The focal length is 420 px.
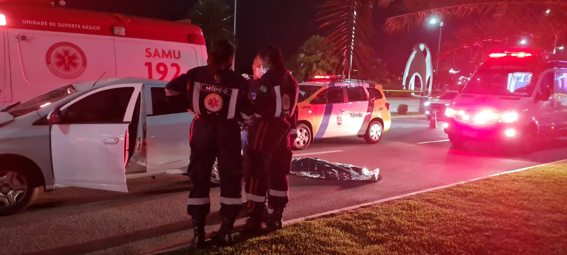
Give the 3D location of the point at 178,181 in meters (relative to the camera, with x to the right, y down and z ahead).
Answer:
(-1.65, 0.85, 6.64)

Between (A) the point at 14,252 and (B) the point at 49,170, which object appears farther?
(B) the point at 49,170

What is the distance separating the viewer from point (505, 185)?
641 cm

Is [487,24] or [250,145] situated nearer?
[487,24]

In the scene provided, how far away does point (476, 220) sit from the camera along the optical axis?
4734mm

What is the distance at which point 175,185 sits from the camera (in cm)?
638

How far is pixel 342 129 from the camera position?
10.7 metres

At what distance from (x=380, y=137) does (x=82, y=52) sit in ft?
25.7

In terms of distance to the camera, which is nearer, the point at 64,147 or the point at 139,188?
the point at 64,147

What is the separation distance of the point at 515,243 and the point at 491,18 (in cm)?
233

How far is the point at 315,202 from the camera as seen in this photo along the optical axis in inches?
229

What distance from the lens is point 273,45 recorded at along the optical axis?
419cm

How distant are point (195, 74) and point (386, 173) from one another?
5.06m

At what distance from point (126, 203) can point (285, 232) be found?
2423 mm

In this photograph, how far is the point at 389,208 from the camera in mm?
5066

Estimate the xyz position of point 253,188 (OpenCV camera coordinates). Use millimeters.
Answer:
(-303, 618, 4273)

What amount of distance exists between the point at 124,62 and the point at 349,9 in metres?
5.56

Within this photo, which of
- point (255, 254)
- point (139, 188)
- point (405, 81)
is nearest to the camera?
point (255, 254)

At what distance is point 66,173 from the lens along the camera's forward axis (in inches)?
191

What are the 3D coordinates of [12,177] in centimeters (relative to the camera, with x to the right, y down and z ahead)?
(-303, 56, 473)

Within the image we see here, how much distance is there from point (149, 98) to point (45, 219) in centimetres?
184

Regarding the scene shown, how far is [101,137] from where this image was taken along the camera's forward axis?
4.82m

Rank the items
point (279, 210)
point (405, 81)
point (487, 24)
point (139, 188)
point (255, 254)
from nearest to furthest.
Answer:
point (487, 24)
point (255, 254)
point (279, 210)
point (139, 188)
point (405, 81)
